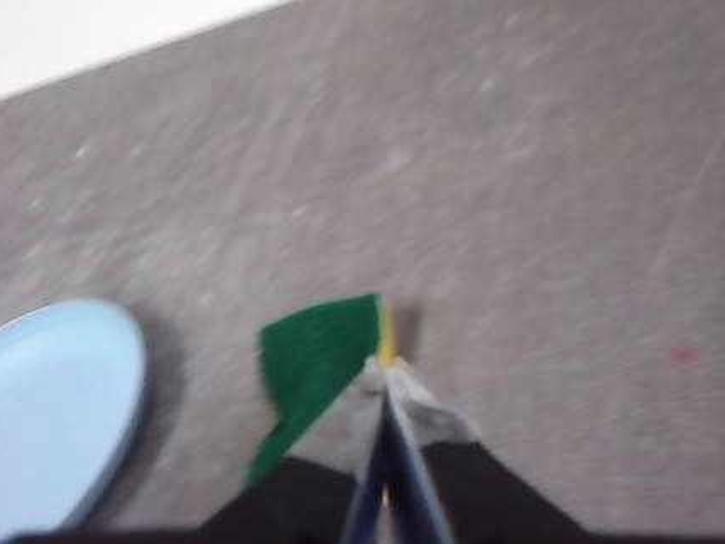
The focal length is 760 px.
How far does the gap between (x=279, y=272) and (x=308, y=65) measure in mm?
264

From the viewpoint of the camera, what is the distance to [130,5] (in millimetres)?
831

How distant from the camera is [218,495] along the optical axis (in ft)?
1.234

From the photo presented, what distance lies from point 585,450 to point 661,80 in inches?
9.83

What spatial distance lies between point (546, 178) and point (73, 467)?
12.06 inches

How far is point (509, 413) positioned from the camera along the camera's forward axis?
337 millimetres

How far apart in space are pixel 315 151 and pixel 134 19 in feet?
1.326

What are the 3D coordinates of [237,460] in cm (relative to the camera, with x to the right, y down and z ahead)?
(-6.2, 9.4, 38.6)

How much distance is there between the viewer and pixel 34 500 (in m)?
0.418

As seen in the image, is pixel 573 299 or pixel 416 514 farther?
pixel 573 299

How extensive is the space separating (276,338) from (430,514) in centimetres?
29.9

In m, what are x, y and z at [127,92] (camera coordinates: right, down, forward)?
(-0.245, -0.188, 0.798)

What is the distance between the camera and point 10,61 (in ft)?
2.983

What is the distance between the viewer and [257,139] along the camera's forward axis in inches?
23.99

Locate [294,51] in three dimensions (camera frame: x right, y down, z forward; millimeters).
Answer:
(-63, -204, 699)

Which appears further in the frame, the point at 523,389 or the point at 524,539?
the point at 523,389

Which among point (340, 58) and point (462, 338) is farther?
point (340, 58)

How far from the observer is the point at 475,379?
14.07 inches

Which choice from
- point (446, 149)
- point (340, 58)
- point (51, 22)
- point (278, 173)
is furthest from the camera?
point (51, 22)

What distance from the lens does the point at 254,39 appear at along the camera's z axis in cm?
76.1

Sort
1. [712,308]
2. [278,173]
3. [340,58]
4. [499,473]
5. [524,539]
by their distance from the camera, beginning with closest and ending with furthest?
[524,539] < [499,473] < [712,308] < [278,173] < [340,58]

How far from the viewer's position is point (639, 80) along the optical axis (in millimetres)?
458

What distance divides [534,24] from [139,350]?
0.362 metres
